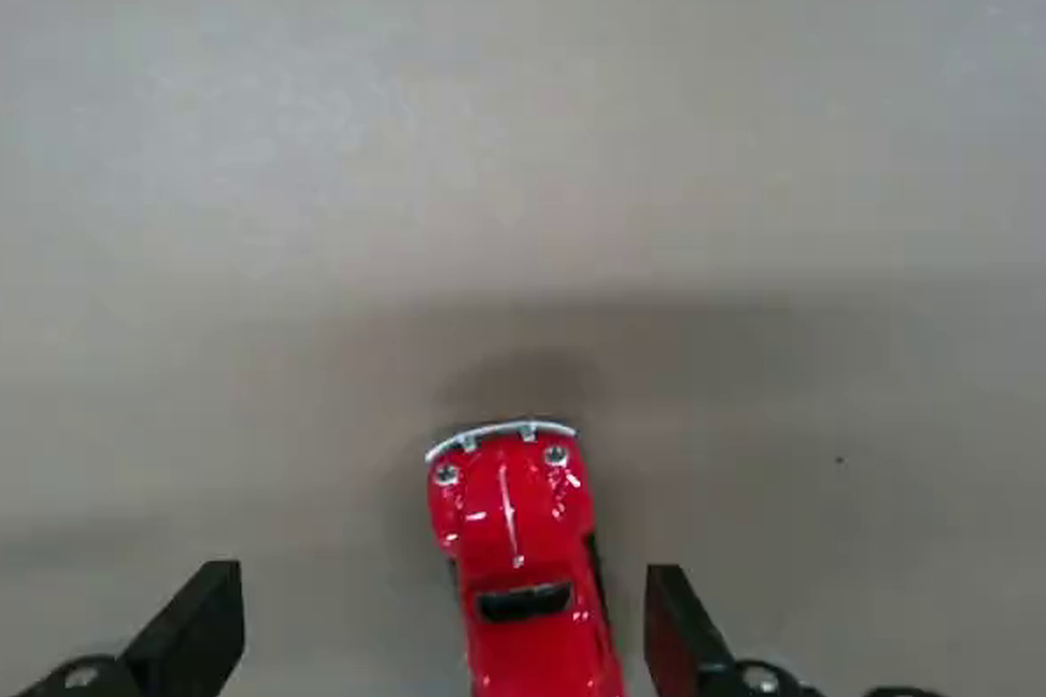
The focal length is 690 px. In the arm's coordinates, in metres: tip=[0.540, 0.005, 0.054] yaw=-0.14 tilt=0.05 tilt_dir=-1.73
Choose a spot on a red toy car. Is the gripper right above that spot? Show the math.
Red toy car: pixel (507, 487)
Where the gripper would land: (456, 518)
Gap right in the image ≈ 0.014 m
Gap up in the image ≈ 0.009 m
Image right, in the arm's axes = (cos(yaw), sin(yaw)) = (cos(-0.14), sin(-0.14)) = (0.990, -0.140)
Image up, in the arm's axes = (-sin(yaw), cos(yaw)) = (0.140, 0.990)
Move = gap right * image right + gap up * image up = 0.014 * (0.990, -0.140) + 0.009 * (0.140, 0.990) = (0.015, 0.007) m
Target = tip + move = (0.540, 0.005) + (0.015, 0.007) = (0.555, 0.012) m
Distance to move = sqrt(0.015^2 + 0.007^2) = 0.017 m
Lined up (within 0.02 m)? 0.017 < 0.02, so yes
